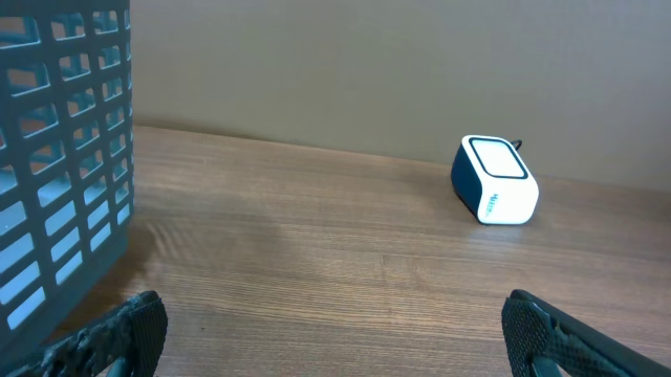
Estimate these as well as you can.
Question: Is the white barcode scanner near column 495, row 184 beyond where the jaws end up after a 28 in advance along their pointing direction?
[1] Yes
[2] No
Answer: 2

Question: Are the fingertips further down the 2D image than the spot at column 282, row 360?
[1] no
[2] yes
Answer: 1

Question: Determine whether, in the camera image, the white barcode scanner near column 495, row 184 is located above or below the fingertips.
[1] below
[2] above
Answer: 2

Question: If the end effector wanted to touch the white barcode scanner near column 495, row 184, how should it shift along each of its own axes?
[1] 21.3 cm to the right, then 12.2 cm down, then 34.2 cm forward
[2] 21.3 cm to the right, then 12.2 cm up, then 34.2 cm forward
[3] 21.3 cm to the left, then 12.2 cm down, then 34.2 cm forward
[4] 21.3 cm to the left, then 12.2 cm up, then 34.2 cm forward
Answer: 1

